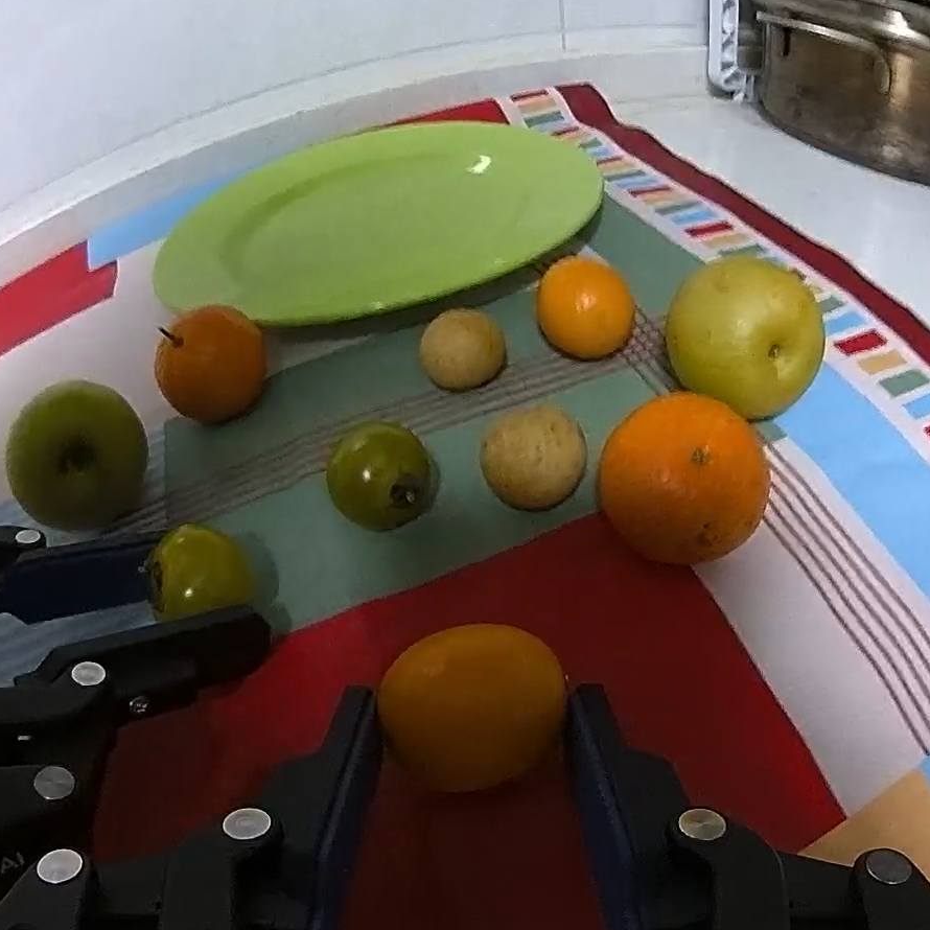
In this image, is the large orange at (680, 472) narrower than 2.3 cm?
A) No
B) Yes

A)

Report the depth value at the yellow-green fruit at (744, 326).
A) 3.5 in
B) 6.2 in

B)

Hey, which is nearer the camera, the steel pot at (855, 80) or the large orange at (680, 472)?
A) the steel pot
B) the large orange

B)

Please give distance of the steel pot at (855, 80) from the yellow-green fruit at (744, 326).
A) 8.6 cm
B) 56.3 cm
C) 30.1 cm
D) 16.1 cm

C)

